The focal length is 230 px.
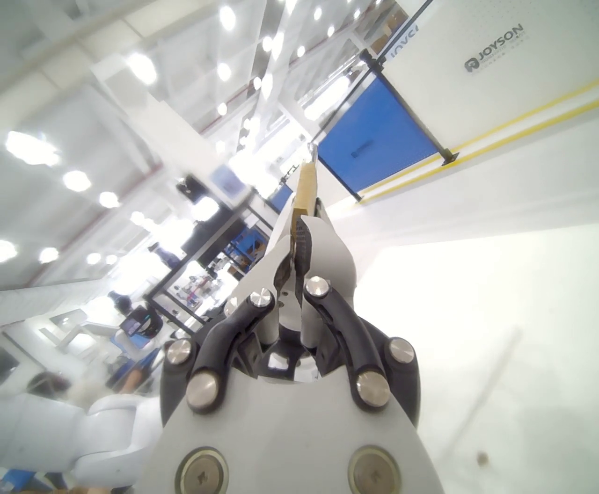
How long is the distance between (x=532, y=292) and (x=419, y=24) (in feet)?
6.908

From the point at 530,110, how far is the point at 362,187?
191.8 centimetres

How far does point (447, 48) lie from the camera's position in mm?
1501

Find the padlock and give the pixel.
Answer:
(305, 186)

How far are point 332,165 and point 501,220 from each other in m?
2.349

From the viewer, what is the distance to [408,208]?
2.101m

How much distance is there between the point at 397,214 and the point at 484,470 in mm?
2198

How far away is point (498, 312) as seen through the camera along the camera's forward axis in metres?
0.314

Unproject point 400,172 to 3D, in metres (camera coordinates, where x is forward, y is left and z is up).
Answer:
(2.640, -1.269, 0.793)

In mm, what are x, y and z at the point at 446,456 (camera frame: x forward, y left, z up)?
(242, -182, -257)

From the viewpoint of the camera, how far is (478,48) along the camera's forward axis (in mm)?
1387

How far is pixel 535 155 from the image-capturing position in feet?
4.116

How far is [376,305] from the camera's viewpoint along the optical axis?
53.8cm

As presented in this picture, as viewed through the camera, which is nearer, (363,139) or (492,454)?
(492,454)

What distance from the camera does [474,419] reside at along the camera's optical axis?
9.78 inches

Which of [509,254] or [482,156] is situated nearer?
[509,254]

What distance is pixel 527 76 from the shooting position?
4.322 ft

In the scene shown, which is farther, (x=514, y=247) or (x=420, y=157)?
(x=420, y=157)
